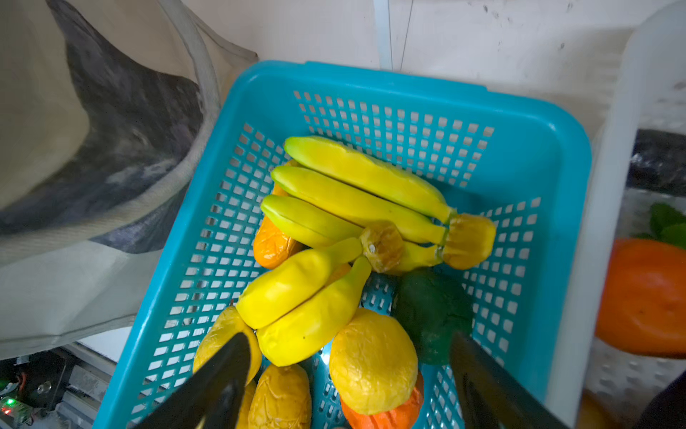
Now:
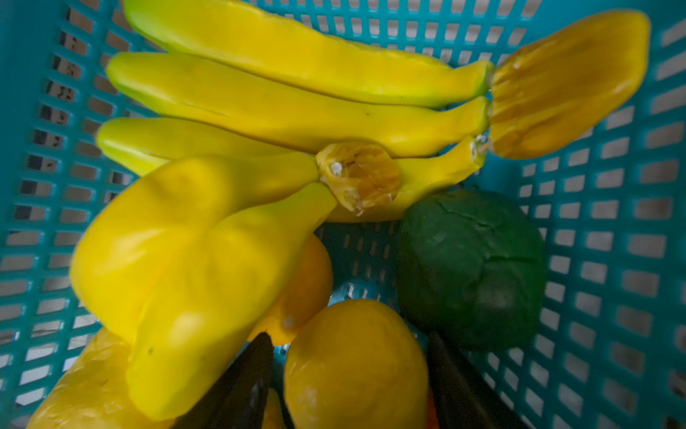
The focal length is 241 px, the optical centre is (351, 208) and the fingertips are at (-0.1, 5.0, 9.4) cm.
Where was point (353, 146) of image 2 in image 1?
[380, 229]
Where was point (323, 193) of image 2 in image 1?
[366, 264]
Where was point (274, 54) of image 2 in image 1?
[347, 171]
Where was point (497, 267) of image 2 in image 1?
[452, 319]
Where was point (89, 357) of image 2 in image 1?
[224, 323]
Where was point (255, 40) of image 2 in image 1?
[338, 163]
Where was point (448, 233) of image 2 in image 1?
[431, 296]
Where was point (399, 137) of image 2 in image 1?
[405, 229]
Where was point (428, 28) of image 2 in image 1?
[430, 165]
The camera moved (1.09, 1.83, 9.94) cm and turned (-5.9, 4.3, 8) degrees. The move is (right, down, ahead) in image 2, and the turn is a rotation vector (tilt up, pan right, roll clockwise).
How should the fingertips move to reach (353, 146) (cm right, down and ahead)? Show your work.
Match in image 1: (380, 229)
Lens distortion: small, but non-square pixels can throw off triangulation
Estimated depth ≈ 10.4 cm
Right of the camera ≈ 0.1 cm
Down from the camera ≈ -2.5 cm
Offset = (right, down, depth) - fingertips = (0.1, -2.5, 10.4) - (-0.1, 5.0, 9.4) = (0.2, -7.5, 1.0) cm
Between the fingers? no
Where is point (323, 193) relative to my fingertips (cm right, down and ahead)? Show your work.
Match in image 1: (366, 264)
Lens distortion: small, but non-square pixels can throw off triangulation
Estimated depth ≈ 9.8 cm
Right of the camera = (x - centre x) * depth / focal length = (323 - 351) * 9.8 / 241 = -1.1 cm
Down from the camera = (y - centre y) * depth / focal length = (193 - 208) * 9.8 / 241 = -0.6 cm
Offset = (right, down, depth) - fingertips = (-1.1, -0.6, 9.8) - (-0.1, 5.0, 9.4) = (-1.0, -5.6, 0.4) cm
Between the fingers? no
